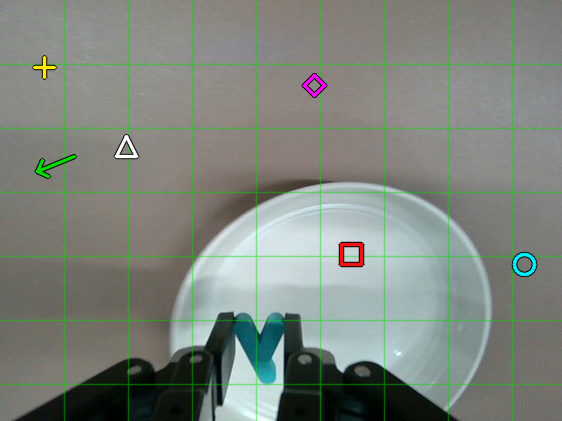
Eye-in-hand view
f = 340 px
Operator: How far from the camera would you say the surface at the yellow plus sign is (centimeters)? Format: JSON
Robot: {"estimate_cm": 17.8}
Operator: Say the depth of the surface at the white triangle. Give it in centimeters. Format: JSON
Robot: {"estimate_cm": 19.2}
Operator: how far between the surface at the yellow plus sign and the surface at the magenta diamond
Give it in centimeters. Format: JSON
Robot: {"estimate_cm": 14.5}
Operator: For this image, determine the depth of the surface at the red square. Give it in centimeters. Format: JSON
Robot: {"estimate_cm": 21.8}
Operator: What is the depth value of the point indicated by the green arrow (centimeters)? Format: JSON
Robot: {"estimate_cm": 19.0}
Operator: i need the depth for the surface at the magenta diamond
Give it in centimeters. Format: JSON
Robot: {"estimate_cm": 19.5}
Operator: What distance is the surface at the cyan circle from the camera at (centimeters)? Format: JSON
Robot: {"estimate_cm": 23.9}
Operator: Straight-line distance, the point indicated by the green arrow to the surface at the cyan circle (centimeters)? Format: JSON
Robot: {"estimate_cm": 31.9}
